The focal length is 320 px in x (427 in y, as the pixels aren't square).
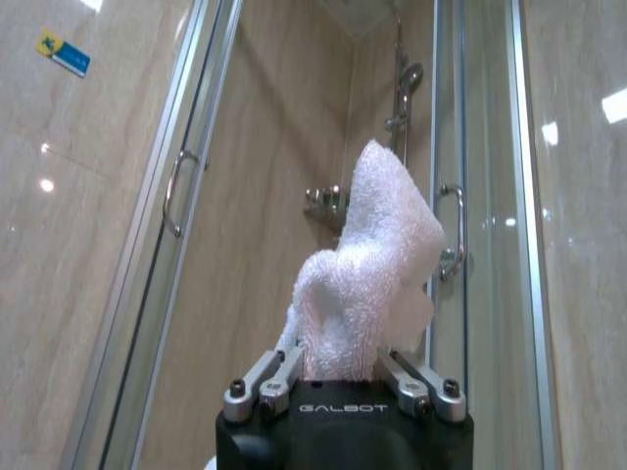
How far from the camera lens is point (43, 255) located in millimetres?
781

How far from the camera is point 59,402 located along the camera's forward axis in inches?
29.91

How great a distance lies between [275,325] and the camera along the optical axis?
1.162 metres

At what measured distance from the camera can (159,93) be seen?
99.6cm

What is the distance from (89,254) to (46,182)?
16.7cm

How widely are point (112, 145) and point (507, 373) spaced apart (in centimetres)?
115.4

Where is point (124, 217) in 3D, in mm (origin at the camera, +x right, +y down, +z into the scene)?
(-537, -49, 890)

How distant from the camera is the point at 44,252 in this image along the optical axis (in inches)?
30.83

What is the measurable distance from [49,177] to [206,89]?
441mm

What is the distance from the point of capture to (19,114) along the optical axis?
795 millimetres

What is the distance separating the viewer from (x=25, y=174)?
2.576ft

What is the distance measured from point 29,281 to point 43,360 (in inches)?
5.78

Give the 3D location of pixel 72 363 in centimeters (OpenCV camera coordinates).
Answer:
(-60.4, 22.9, 78.2)

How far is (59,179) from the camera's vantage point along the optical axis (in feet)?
2.688

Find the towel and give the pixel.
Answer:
(364, 284)
